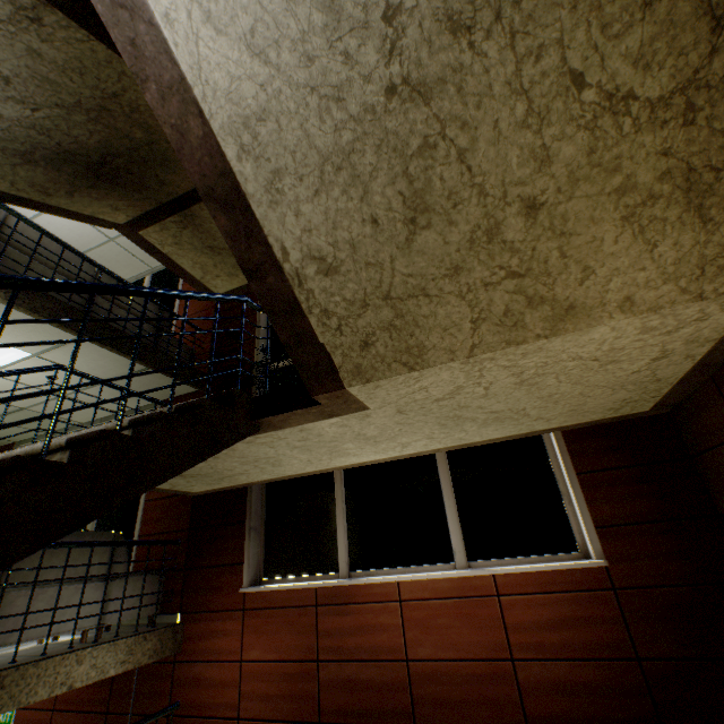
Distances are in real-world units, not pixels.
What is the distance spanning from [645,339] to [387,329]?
1.52m

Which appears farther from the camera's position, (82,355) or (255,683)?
(82,355)

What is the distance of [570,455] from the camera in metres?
3.78

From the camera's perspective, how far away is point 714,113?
4.65ft

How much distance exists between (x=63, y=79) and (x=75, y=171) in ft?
4.16

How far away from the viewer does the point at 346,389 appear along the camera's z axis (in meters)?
2.38

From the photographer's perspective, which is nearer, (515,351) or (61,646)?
(515,351)

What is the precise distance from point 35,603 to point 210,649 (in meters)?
1.95

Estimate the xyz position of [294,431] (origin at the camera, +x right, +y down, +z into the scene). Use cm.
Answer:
(-57, 59, 307)

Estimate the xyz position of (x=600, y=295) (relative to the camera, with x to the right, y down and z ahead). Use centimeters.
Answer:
(121, -34, 184)

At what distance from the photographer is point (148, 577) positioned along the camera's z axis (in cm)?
470

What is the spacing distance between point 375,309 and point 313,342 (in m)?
0.44

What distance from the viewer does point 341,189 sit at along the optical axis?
173 centimetres

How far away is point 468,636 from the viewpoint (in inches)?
138

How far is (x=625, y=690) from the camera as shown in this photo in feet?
9.75

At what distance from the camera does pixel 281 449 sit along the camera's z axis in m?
3.54

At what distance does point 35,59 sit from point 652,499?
616cm

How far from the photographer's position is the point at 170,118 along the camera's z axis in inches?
65.4

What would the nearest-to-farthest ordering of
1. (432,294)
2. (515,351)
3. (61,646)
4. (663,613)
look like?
(432,294)
(515,351)
(663,613)
(61,646)

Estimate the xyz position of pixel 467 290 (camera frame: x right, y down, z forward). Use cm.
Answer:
(56, -38, 192)

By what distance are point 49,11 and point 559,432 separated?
5320mm

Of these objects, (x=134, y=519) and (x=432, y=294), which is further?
(x=134, y=519)

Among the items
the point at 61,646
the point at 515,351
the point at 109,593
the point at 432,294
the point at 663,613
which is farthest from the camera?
the point at 109,593
